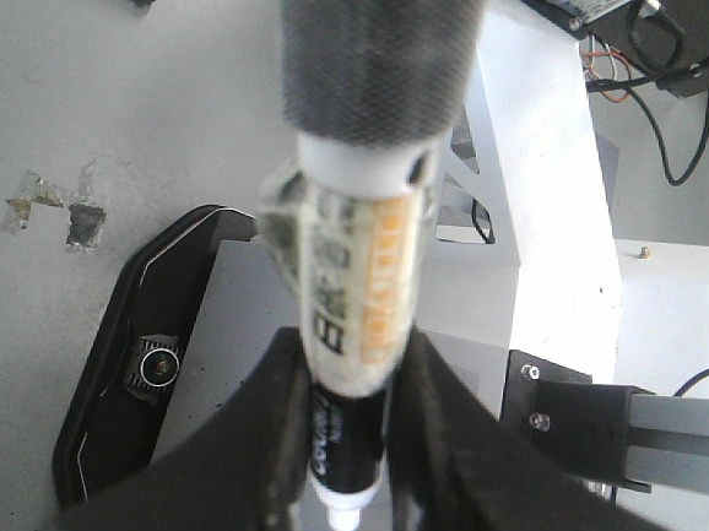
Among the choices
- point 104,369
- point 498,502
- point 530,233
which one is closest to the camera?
point 498,502

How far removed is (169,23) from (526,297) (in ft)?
2.826

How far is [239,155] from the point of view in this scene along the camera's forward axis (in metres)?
1.089

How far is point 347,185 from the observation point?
0.080m

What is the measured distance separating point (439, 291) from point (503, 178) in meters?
0.132

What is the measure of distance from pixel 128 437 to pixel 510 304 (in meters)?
0.576

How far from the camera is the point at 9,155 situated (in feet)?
2.914

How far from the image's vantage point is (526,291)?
48.5 cm

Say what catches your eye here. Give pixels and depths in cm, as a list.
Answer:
- marker [353,302]: 9.3 cm

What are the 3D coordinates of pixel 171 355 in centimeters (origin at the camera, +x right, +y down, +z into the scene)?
(-23.8, 11.6, 79.0)

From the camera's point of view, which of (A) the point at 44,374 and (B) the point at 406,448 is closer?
(B) the point at 406,448

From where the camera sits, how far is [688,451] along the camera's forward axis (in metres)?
0.276

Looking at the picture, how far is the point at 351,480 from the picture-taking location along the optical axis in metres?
0.124

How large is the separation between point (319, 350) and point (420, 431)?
2.4 cm

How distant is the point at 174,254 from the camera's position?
0.870 m

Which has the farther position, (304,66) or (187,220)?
(187,220)

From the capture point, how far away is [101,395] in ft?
2.685

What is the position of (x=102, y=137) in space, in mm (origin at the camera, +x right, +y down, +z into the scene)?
(-405, -205, 964)
